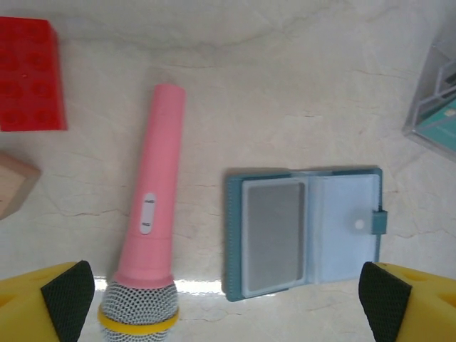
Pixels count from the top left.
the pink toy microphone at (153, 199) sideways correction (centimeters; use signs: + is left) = 5
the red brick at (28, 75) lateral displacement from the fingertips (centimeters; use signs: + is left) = 11
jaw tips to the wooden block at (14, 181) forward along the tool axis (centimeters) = 7
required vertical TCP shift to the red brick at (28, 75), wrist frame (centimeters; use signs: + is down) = -5
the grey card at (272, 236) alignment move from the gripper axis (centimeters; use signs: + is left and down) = [-4, 7]
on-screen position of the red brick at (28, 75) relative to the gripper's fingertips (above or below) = above
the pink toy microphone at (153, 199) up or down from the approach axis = down
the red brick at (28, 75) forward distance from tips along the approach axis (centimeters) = 10
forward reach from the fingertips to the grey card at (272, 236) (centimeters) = 11
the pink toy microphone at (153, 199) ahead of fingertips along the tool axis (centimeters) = 8
